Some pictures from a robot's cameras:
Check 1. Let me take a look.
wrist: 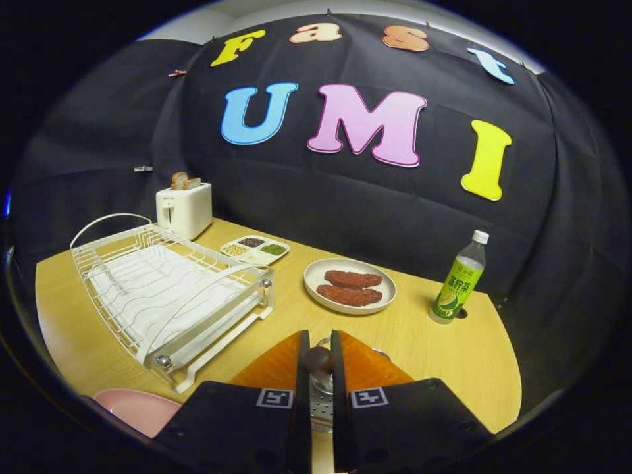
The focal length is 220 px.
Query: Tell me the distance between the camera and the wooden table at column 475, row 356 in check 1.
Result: Estimated at 23.9 centimetres.
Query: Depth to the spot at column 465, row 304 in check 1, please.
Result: It's about 40.4 centimetres away.
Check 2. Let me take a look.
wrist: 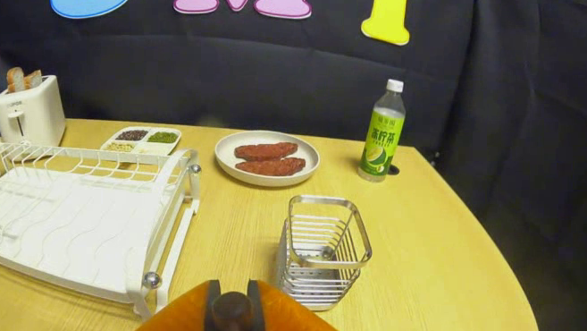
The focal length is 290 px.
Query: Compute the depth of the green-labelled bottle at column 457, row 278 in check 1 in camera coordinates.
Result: Roughly 31.4 centimetres.
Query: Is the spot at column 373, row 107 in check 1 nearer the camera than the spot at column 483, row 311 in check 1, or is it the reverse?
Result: The spot at column 483, row 311 in check 1, by the look of it.
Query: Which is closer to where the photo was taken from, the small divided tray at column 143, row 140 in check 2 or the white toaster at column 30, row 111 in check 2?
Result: The white toaster is closest.
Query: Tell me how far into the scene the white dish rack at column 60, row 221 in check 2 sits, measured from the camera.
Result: The white dish rack at column 60, row 221 in check 2 sits about 30.1 centimetres away.
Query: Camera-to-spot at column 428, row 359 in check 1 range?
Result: I'd estimate 25.2 centimetres.
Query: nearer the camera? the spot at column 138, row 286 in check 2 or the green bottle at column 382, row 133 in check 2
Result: The spot at column 138, row 286 in check 2 is nearer the lens.
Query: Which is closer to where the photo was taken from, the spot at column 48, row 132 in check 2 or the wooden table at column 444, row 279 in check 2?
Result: The wooden table at column 444, row 279 in check 2, it seems.
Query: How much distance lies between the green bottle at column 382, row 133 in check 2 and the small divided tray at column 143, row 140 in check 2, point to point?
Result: roughly 47.2 centimetres
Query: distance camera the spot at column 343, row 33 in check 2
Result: It's about 69.4 centimetres away.
